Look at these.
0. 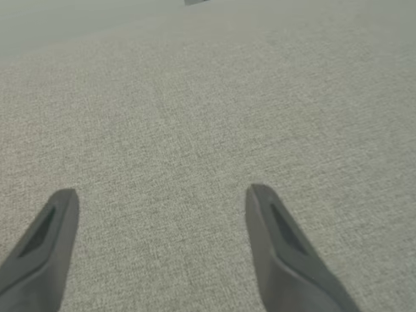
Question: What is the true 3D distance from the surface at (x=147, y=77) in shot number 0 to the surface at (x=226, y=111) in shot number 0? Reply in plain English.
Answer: The vector from the surface at (x=147, y=77) in shot number 0 to the surface at (x=226, y=111) in shot number 0 has a length of 71 mm.

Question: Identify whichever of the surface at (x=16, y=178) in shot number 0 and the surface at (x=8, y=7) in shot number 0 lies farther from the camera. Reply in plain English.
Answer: Comparing the surface at (x=8, y=7) in shot number 0 and the surface at (x=16, y=178) in shot number 0, the more distant object is the surface at (x=8, y=7) in shot number 0.

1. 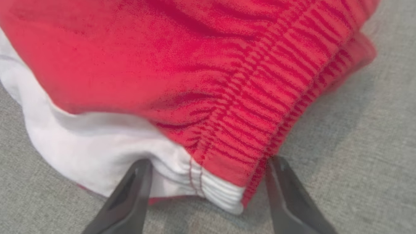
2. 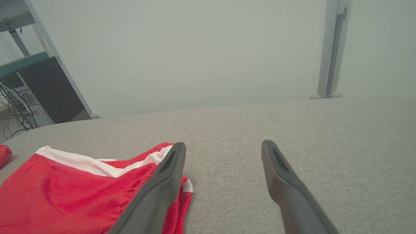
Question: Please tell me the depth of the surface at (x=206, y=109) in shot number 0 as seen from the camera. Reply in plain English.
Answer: The distance between the lens and the surface at (x=206, y=109) in shot number 0 is 255 mm.

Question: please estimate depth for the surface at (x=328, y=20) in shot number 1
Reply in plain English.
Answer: The surface at (x=328, y=20) in shot number 1 is at a depth of 79 mm.

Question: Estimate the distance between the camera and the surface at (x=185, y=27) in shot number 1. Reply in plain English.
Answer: The depth of the surface at (x=185, y=27) in shot number 1 is 91 mm.

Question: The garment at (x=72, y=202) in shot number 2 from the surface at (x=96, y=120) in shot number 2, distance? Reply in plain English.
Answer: In the real scene, the garment at (x=72, y=202) in shot number 2 and the surface at (x=96, y=120) in shot number 2 are separated by 323 mm, point to point.

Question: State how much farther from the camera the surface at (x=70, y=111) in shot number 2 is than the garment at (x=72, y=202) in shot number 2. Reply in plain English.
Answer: Relative to the garment at (x=72, y=202) in shot number 2, the surface at (x=70, y=111) in shot number 2 is further back by 1043 mm.

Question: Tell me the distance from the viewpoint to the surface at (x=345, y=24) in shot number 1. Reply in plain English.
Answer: The scene depth at the surface at (x=345, y=24) in shot number 1 is 82 mm.

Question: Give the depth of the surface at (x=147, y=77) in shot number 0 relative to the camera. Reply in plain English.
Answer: The z-distance from the camera to the surface at (x=147, y=77) in shot number 0 is 289 mm.

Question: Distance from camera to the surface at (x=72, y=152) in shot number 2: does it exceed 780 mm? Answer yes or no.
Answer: no

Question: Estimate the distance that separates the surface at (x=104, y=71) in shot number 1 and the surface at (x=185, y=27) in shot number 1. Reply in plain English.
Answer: The Euclidean distance from the surface at (x=104, y=71) in shot number 1 to the surface at (x=185, y=27) in shot number 1 measures 31 mm.

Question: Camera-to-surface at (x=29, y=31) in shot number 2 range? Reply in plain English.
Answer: The distance between the lens and the surface at (x=29, y=31) in shot number 2 is 1243 mm.

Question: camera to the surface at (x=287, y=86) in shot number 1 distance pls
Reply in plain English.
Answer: The range from the camera to the surface at (x=287, y=86) in shot number 1 is 81 mm.

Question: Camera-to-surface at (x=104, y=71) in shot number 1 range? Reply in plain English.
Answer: The range from the camera to the surface at (x=104, y=71) in shot number 1 is 99 mm.

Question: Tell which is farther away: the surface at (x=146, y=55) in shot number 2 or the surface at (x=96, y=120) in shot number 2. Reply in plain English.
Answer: Of the surface at (x=146, y=55) in shot number 2 and the surface at (x=96, y=120) in shot number 2, the one farther from the camera is the surface at (x=146, y=55) in shot number 2.

